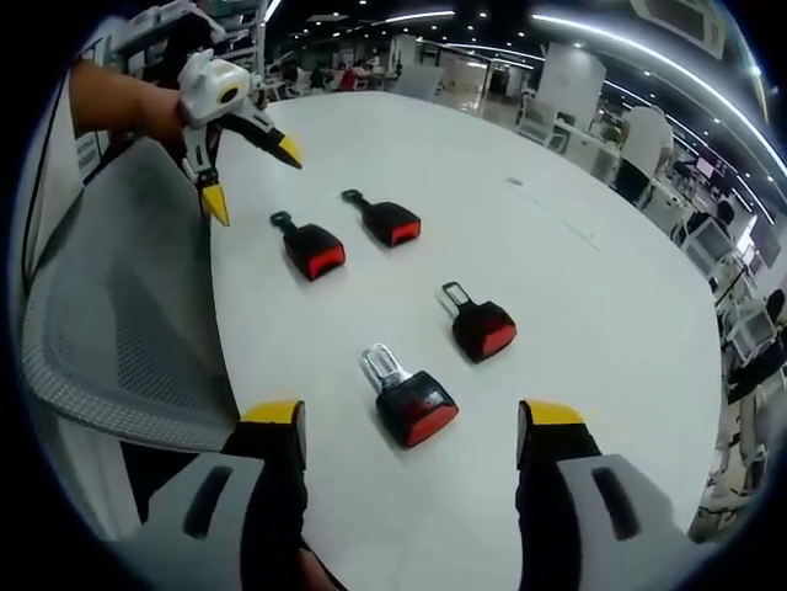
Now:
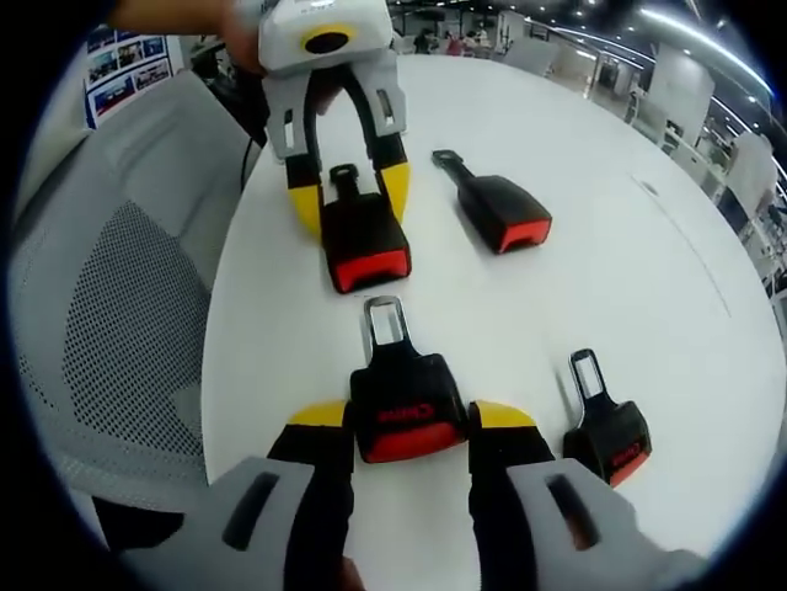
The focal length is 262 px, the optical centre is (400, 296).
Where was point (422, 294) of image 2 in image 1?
[351, 277]
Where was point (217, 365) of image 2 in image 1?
[234, 341]
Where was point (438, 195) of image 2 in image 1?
[349, 220]
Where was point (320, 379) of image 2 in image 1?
[305, 328]
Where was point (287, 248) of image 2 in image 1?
[261, 266]
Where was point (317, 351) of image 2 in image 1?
[299, 315]
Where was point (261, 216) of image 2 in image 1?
[234, 250]
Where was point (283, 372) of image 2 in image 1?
[282, 330]
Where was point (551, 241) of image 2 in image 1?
[427, 234]
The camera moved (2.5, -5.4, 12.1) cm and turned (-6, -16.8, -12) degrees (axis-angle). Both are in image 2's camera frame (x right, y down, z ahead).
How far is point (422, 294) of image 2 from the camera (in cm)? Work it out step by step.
In image 1: (351, 277)
Lens distortion: small
Corrected for the turn = (351, 277) rotated by (6, 16.8, 12) degrees = (436, 248)
Parallax in y = 248 - 294 = -46 px
Pixels from centre = 248 - 296 = -48 px
Depth = (focal length · move down - pixels from centre · move ahead) / parallax = (262 · (-5.4) - (-48) · 12.1) / (-46) = (-1414.8 - (-580.8)) / (-46) = -834 / (-46) = 18.1 cm
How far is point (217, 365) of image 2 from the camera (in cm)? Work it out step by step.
In image 1: (234, 341)
Lens distortion: too large to triangulate
Depth by eye ≈ 13.8 cm
